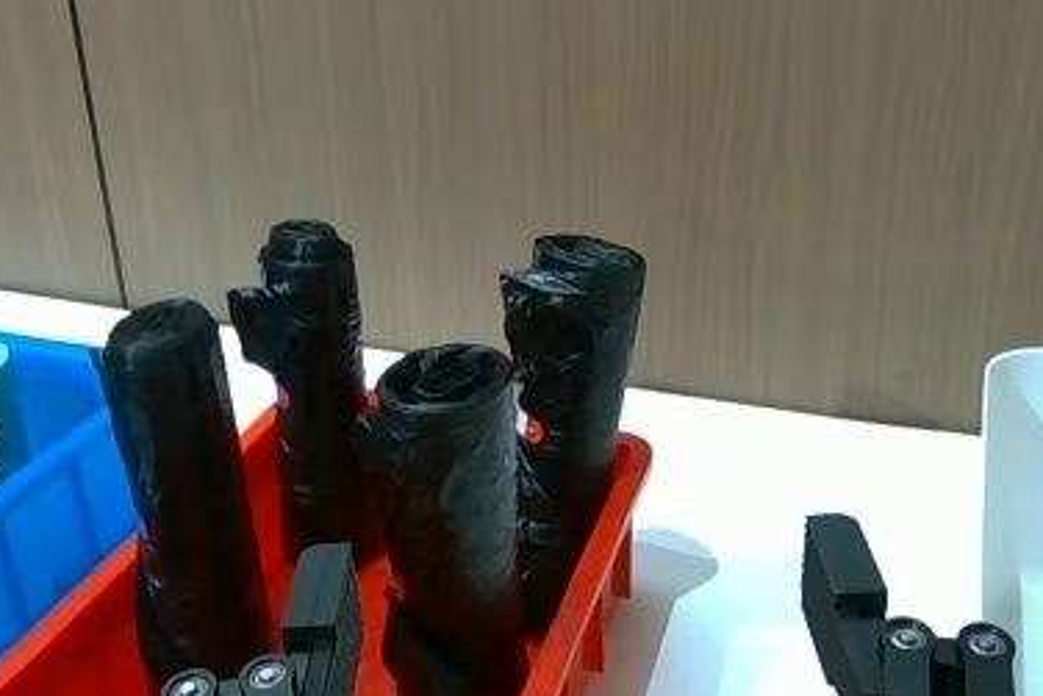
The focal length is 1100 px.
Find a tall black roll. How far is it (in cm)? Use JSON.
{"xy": [439, 439], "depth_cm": 33.0}
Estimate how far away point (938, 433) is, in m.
0.613
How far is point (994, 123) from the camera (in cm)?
54.5
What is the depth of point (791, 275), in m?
0.609
